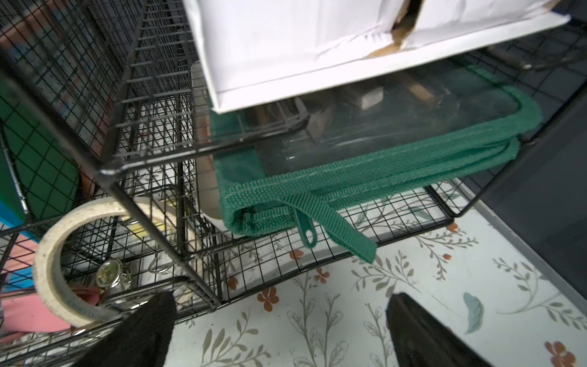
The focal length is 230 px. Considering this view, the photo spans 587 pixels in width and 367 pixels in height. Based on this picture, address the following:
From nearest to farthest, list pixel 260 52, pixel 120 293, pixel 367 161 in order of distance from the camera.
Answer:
pixel 260 52, pixel 367 161, pixel 120 293

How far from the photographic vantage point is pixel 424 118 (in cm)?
13.0

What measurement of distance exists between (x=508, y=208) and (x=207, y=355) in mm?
323

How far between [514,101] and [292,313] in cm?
19.1

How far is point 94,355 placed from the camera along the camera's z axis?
0.216ft

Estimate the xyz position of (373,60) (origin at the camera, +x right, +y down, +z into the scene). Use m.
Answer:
(0.032, -0.047, 0.092)

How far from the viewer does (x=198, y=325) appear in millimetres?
171

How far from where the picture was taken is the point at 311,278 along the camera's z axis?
0.634ft

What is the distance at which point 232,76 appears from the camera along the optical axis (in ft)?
0.249

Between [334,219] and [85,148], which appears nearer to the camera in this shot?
[85,148]

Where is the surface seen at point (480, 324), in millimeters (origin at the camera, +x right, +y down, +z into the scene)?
(138, 96, 177)

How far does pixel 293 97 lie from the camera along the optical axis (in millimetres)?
84

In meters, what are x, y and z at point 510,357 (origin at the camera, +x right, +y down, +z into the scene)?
(0.147, 0.110, 0.166)

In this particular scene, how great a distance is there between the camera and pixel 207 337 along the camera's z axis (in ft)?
0.550

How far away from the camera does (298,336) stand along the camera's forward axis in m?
0.170

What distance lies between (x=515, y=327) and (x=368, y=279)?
0.104 meters

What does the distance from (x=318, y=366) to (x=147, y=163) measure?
0.166 meters

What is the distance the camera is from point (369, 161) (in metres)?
0.105

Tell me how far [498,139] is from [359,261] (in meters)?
0.128

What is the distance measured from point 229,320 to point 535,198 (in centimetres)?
30.5

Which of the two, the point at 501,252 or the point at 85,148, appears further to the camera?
the point at 501,252

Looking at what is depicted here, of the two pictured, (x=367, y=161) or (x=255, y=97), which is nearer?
(x=255, y=97)

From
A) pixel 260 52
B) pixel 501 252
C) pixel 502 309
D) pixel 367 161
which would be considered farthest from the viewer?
pixel 501 252
